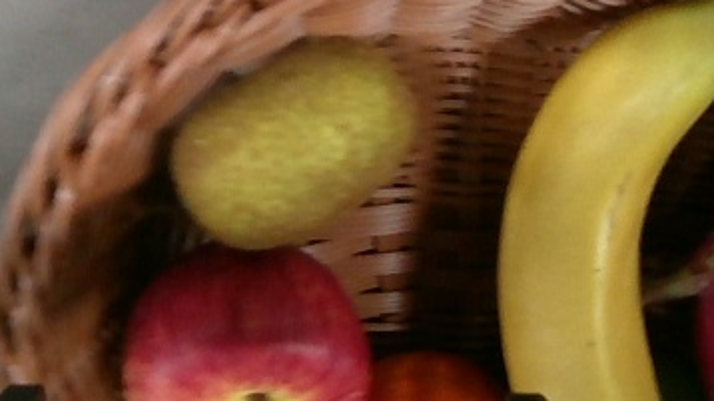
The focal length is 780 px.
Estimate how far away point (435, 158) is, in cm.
26.0
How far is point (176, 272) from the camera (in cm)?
21.7
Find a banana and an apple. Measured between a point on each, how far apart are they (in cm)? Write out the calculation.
Banana: pixel (609, 124), depth ≈ 21.0 cm
Apple: pixel (246, 344), depth ≈ 19.9 cm
Difference across the image ≈ 11.3 cm
Depth difference = 21.0 − 19.9 = 1.1 cm
Distance = √(difference across the image² + depth difference²) = √(11.3² + 1.1²) = 11.4 cm
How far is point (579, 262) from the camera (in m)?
0.215
